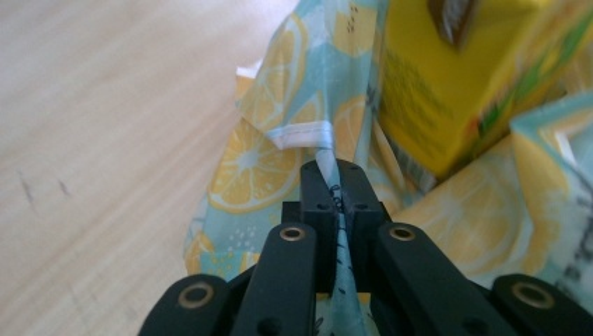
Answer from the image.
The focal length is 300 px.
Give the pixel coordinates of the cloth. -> 308,132
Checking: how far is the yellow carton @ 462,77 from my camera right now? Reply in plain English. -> In this image, the depth of the yellow carton @ 462,77 is roughly 90 mm.
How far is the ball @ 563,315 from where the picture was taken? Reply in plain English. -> This image doesn't seem to have a ball in it.
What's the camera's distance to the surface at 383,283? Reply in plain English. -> The range from the camera to the surface at 383,283 is 69 mm.
